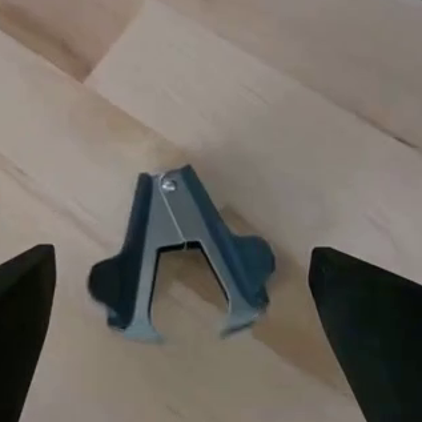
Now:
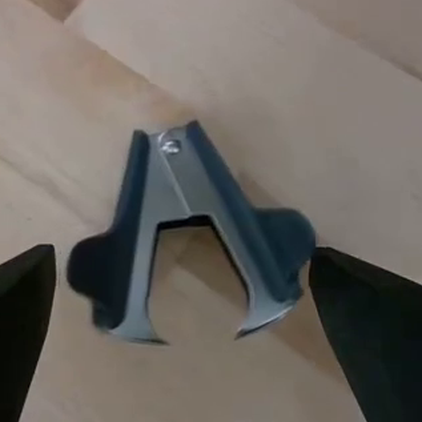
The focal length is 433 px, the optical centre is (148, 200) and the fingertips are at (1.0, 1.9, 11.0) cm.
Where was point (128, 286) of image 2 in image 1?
[135, 296]
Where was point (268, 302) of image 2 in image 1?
[242, 310]
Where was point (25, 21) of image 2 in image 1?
[52, 83]
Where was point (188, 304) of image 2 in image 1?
[183, 311]
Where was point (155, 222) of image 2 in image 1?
[156, 247]
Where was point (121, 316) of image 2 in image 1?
[130, 319]
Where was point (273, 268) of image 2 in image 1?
[246, 283]
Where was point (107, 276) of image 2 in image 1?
[118, 288]
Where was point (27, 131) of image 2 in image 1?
[53, 172]
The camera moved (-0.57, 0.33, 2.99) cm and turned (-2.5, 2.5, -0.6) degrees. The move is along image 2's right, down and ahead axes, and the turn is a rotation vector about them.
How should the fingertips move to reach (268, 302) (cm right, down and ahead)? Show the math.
Same point in image 1: (242, 310)
Lens distortion: small
With the camera's turn undone = (242, 310) rotated by (2.5, -2.5, 0.6) degrees = (221, 290)
Shift in x = 221 - 268 = -47 px
Pixels from centre = 221 - 148 = 73 px
Depth = (focal length · move right - pixels from centre · move ahead) / shift = (433 · (-0.57) - 73 · 2.99) / (-47) = (-246.81 - 218.27) / (-47) = -465.08 / (-47) = 9.9 cm
Right of the camera = (x - centre x) · depth / focal length = (268 - 148) · 9.9 / 433 = 2.7 cm
Down from the camera = (y - centre y) · depth / focal length = (302 - 200) · 9.9 / 433 = 2.3 cm
From the fingertips = (right, down, depth) - fingertips = (2.7, 2.3, 9.9) - (1.0, 1.9, 11.0) = (1.7, 0.4, -1.1) cm
Between the fingers? yes
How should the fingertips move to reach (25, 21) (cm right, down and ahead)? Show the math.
Same point in image 1: (52, 83)
Lens distortion: small
With the camera's turn undone = (52, 83) rotated by (2.5, -2.5, 0.6) degrees = (32, 60)
Shift in y = 60 - 21 = 39 px
Pixels from centre = 60 - 200 = -140 px
Depth = (focal length · move down - pixels from centre · move ahead) / shift = (433 · 0.33 - (-140) · 2.99) / 39 = (142.89 - (-418.6)) / 39 = 561.49 / 39 = 14.4 cm
Right of the camera = (x - centre x) · depth / focal length = (25 - 148) · 14.4 / 433 = -4.1 cm
Down from the camera = (y - centre y) · depth / focal length = (21 - 200) · 14.4 / 433 = -6.0 cm
From the fingertips = (right, down, depth) - fingertips = (-4.1, -6.0, 14.4) - (1.0, 1.9, 11.0) = (-5.1, -7.9, 3.4) cm
Between the fingers? no
